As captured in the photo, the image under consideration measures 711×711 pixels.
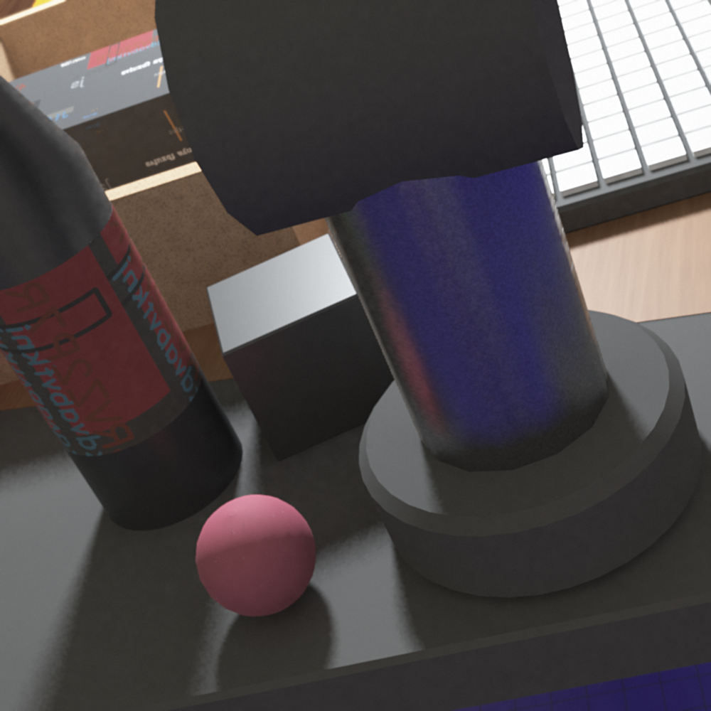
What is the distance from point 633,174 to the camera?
0.51 meters

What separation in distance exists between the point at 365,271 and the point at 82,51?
0.62 m

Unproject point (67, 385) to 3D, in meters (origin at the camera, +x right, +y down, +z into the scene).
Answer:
(-0.100, 0.011, 0.421)

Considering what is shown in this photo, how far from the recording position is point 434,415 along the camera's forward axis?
1.184 feet

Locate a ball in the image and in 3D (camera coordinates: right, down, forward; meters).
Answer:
[256, 555], at (-0.031, 0.063, 0.378)

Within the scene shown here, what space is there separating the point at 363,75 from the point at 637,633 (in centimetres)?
18.2

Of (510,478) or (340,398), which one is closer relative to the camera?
(510,478)

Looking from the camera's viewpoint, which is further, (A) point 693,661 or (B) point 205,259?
(B) point 205,259

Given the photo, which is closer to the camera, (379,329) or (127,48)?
(379,329)

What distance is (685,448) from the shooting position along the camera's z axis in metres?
0.36

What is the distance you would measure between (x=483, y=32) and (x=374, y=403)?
21.0cm

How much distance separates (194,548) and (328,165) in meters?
0.19

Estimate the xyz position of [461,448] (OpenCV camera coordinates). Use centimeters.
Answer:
(3.2, 2.8, 36.3)

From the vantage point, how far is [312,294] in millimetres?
447

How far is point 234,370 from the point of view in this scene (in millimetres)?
441

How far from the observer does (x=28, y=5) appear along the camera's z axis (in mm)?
1615

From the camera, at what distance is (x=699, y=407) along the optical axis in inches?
16.03

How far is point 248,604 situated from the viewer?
382mm
